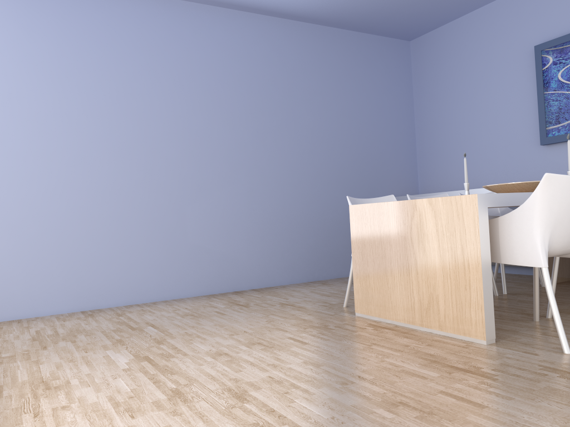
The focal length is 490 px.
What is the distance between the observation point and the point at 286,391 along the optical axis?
6.08ft

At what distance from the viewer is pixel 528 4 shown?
15.0 ft

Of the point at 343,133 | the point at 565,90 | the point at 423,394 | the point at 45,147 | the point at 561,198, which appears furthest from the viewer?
the point at 343,133

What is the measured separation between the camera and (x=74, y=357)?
2517mm

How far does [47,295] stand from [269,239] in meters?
2.01

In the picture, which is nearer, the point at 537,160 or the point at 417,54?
the point at 537,160

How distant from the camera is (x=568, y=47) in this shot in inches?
165

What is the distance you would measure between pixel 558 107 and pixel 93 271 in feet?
13.7

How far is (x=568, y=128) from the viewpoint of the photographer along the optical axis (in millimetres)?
4225

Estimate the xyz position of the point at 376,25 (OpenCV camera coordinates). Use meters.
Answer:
(0.99, -2.04, 5.35)

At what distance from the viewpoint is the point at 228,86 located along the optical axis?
4.69 m

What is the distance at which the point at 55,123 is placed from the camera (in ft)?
12.9

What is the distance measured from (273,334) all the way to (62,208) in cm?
218

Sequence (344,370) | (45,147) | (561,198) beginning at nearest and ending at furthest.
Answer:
(344,370)
(561,198)
(45,147)

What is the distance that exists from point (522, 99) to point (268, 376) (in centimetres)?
391

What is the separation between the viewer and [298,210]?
16.5ft

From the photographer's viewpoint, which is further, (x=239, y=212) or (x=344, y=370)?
(x=239, y=212)

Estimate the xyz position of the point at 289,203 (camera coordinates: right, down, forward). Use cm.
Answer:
(5, -10, 497)

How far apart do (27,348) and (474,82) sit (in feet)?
15.3

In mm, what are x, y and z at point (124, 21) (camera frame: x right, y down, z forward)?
(-1372, -1644, 4231)

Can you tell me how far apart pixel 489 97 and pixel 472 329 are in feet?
10.9

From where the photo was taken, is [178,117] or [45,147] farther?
[178,117]

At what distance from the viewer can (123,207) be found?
416 centimetres
